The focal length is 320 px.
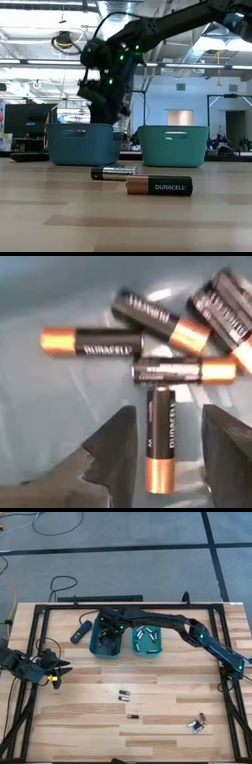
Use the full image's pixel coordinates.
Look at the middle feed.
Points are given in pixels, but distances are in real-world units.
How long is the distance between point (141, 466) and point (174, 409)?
0.109ft

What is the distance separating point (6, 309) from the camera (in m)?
0.154

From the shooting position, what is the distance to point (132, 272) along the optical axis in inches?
5.74

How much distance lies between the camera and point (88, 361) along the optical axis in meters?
0.165

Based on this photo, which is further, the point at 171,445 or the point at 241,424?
the point at 171,445

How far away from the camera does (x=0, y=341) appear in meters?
0.167

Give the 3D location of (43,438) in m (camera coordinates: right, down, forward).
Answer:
(-0.041, 0.028, 0.164)

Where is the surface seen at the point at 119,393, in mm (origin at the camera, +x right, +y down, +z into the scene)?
(-3, 6, 163)

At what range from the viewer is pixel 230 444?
7.7cm

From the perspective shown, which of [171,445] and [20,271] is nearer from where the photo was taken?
[20,271]

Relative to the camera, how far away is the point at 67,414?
0.164 metres

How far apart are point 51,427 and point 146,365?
0.058 meters

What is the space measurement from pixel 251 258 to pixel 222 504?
0.120m

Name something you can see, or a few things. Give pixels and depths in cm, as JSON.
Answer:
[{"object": "copper-ended dark battery", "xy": [159, 437], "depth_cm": 14.9}]

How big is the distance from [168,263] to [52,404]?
90 mm

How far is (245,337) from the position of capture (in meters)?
0.150

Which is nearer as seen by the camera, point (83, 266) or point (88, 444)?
point (88, 444)

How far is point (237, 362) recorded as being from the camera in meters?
0.152
